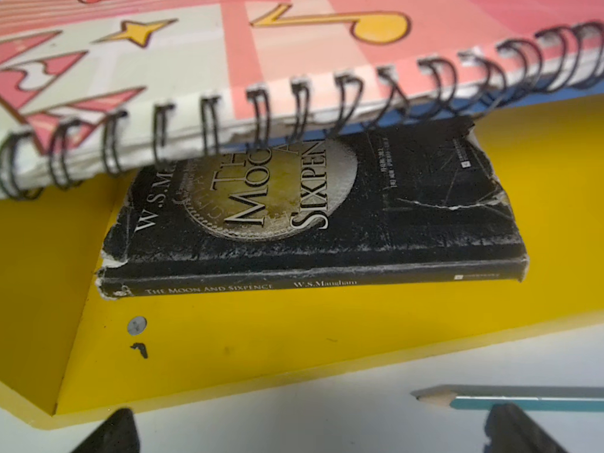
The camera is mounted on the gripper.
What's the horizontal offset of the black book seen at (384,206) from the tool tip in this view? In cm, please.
right 3.8
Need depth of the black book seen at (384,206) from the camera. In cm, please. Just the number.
22.0
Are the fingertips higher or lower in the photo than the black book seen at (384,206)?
lower
